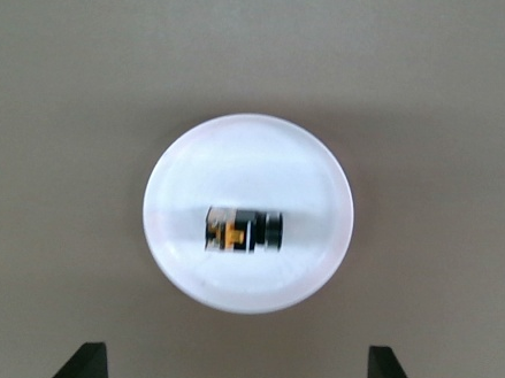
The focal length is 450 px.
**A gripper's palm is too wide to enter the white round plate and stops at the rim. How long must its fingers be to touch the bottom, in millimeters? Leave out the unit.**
15

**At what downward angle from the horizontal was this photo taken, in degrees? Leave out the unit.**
75

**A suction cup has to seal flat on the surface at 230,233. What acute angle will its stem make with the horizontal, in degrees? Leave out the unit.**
83

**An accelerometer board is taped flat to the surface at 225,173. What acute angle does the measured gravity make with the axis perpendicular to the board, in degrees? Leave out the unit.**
2

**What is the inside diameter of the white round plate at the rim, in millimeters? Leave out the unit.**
172

